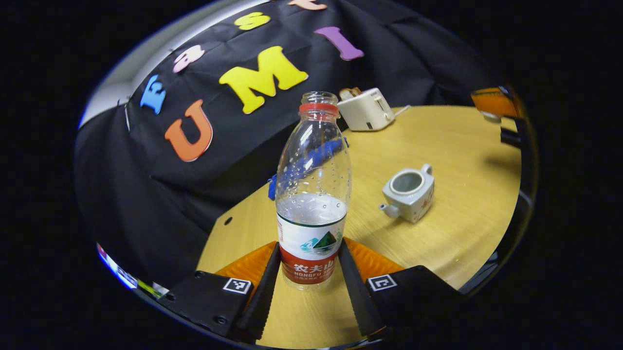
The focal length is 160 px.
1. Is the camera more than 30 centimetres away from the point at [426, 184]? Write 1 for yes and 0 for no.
0
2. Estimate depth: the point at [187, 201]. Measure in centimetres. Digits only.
67.8
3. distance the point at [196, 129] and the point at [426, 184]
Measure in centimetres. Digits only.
89.4
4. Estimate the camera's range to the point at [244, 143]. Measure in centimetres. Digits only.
66.4
